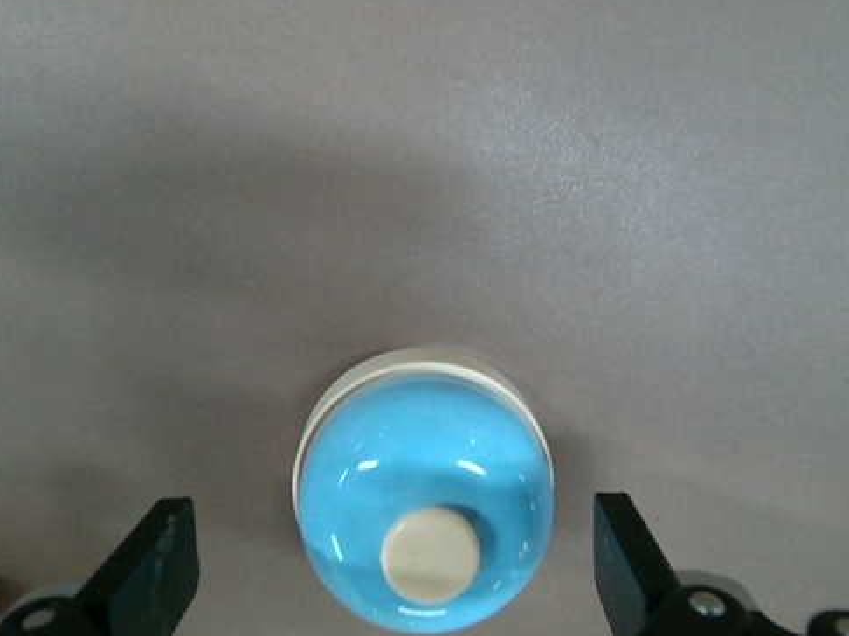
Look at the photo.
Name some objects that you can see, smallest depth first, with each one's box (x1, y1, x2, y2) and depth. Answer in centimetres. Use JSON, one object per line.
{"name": "beige round object", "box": [381, 507, 480, 605], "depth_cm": 13.8}
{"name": "blue lidded bowl", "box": [293, 349, 554, 634], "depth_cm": 14.1}
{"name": "beige round object", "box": [292, 348, 554, 521], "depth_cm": 16.8}

